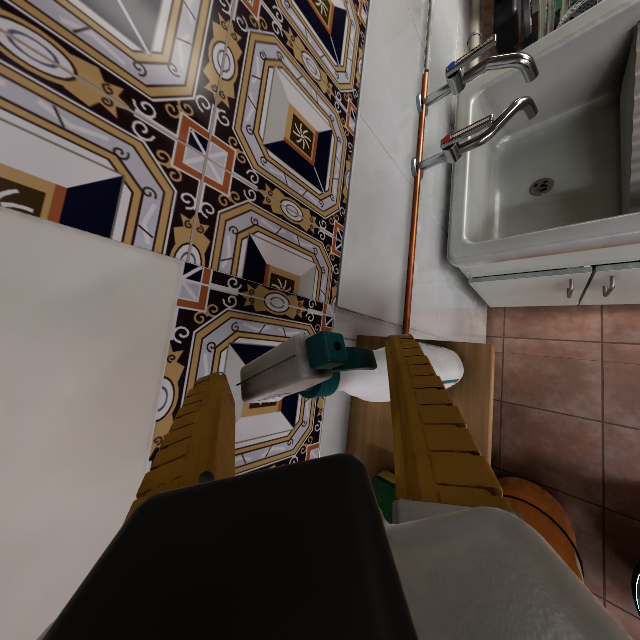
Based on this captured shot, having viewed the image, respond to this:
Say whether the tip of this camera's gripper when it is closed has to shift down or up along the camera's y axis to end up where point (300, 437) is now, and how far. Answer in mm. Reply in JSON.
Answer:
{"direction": "down", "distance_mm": 130}

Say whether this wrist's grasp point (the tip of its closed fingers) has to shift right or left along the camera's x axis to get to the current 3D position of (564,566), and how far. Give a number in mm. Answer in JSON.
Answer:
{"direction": "right", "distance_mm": 43}

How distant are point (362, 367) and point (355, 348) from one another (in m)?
0.01

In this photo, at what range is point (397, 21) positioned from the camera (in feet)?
1.68

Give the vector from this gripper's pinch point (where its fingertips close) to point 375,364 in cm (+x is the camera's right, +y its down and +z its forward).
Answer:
(4.5, -0.7, -1.0)

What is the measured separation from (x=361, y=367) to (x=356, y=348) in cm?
1.2

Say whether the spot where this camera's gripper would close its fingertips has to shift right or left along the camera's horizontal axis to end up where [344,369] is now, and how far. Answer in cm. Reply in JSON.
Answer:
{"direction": "right", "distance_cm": 2.2}

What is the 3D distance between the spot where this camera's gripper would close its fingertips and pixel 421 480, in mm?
112

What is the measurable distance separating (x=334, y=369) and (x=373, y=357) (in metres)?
0.04

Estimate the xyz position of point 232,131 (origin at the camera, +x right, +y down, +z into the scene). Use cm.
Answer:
(-9.6, -20.7, 25.2)

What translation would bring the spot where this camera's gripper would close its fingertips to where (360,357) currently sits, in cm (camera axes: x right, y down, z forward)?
(3.3, -1.4, -2.3)

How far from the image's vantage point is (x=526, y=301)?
1052 millimetres

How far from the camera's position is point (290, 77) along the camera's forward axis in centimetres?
30.7

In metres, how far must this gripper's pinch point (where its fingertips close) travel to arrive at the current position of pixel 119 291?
0.17

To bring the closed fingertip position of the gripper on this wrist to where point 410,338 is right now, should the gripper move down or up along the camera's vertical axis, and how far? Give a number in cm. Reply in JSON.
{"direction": "up", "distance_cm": 2.5}

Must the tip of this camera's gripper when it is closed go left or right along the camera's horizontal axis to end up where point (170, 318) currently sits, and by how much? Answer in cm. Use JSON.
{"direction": "left", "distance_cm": 13.1}

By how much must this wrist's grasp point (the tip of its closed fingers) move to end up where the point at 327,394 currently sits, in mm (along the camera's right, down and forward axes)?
(13, 17, 3)

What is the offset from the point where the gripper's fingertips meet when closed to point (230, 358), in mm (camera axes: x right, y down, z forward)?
(-91, 5, 88)

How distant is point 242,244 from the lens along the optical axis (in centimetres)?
26.2

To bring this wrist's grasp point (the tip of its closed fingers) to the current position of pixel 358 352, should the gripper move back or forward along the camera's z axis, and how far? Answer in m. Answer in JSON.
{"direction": "back", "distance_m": 0.022}
